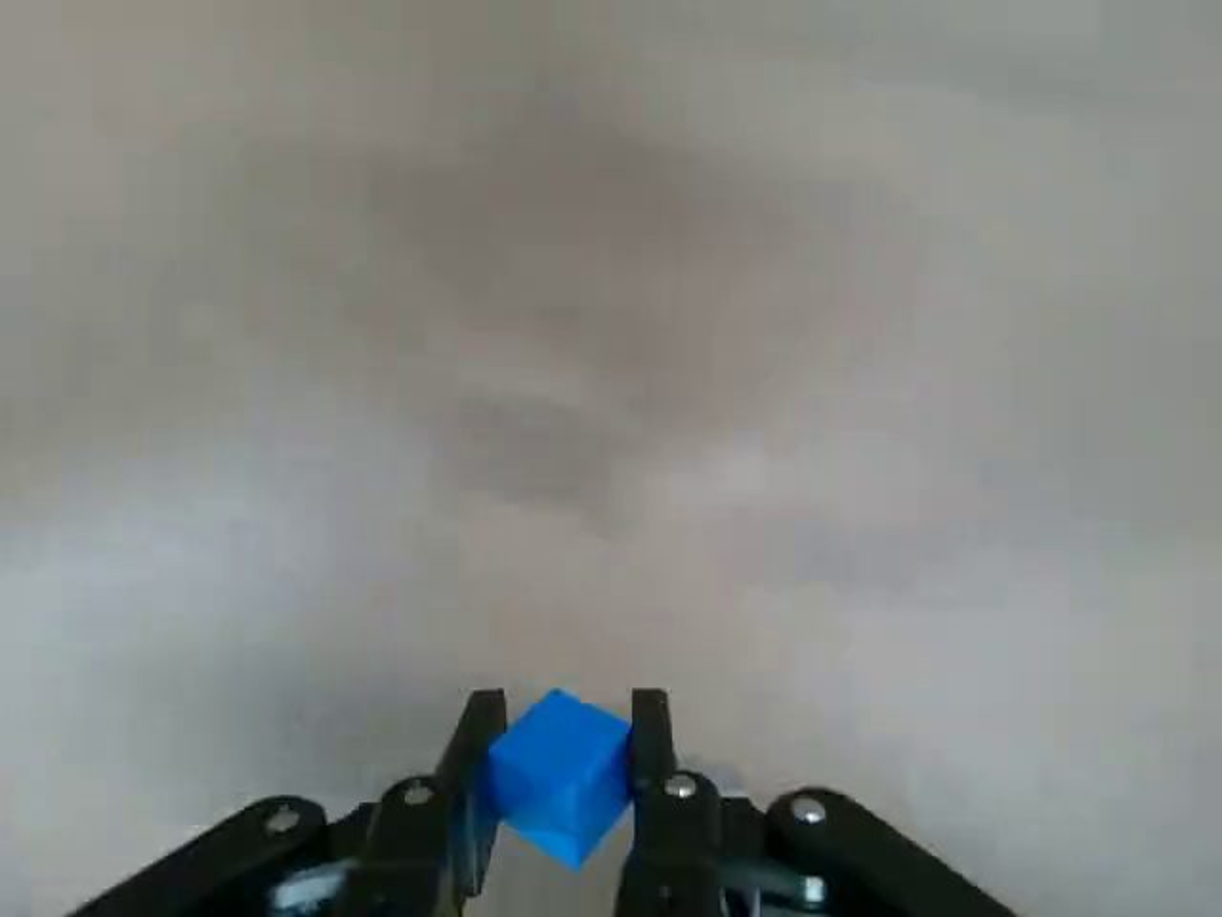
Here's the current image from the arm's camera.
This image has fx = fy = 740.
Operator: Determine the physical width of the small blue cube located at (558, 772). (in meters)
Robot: 0.025 m.
